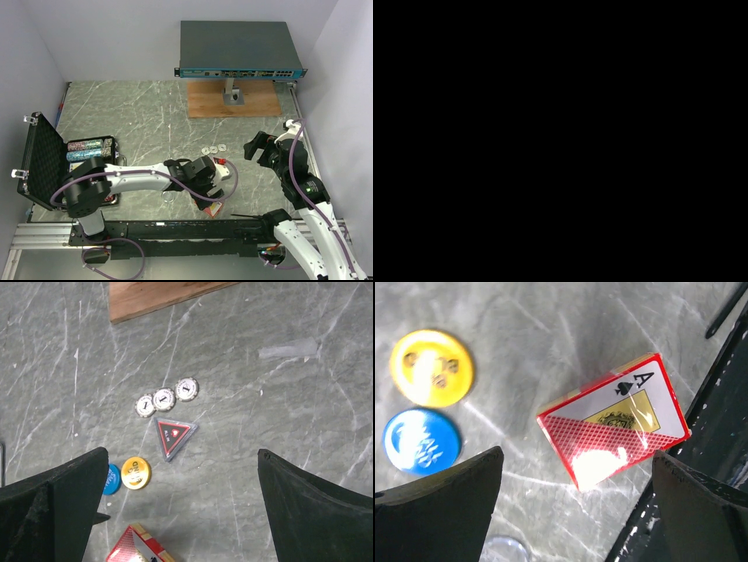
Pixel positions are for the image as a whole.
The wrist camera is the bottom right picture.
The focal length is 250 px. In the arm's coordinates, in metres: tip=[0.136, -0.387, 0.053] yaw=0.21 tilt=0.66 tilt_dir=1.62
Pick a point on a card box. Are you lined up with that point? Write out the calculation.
Card box: pixel (613, 419)
Where the gripper would land if it went straight down: (574, 441)
Gap right in the picture ~ 0.027 m
Gap up in the picture ~ 0.015 m
Picture right, in the arm's axes = (cos(yaw), sin(yaw)) = (cos(0.21), sin(0.21)) = (0.978, 0.208)
Picture up, in the arm's axes = (-sin(yaw), cos(yaw)) = (-0.208, 0.978)
Move = gap right * picture right + gap up * picture up = 0.027 * (0.978, 0.208) + 0.015 * (-0.208, 0.978) = (0.023, 0.020) m
Target = tip + move = (0.136, -0.387) + (0.023, 0.020) = (0.159, -0.367) m
Distance to move = sqrt(0.023**2 + 0.020**2) = 0.030 m
Lined up (within 0.02 m)? 0.030 >= 0.02, so no
